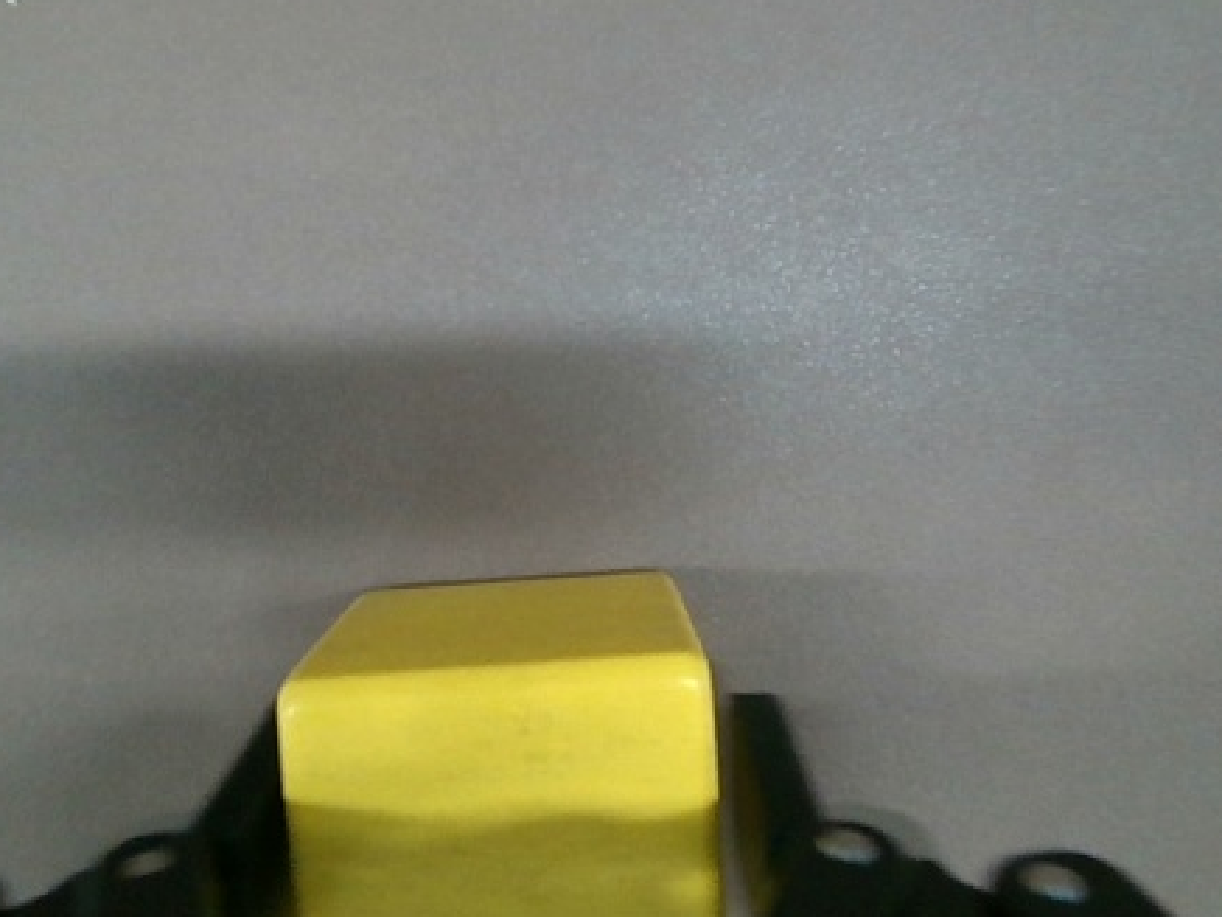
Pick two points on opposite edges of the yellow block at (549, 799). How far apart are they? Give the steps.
Physical size ~ 4.9 cm
Edges: (291, 811), (716, 792)
Size in pixels = sqrt((716 - 291)**2 + (811 - 792)**2) = 425 px
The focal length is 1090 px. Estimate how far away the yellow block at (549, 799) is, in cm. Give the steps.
Depth = focal length * physical size / size in pixels = 1090 * 4.9 / 425 = 12.6 cm
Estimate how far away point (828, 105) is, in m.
0.171
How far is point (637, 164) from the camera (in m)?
0.170
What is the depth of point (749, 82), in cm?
17.1
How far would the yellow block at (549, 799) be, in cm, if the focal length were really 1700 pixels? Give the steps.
Depth = focal length * physical size / size in pixels = 1700 * 4.9 / 425 = 19.6 cm
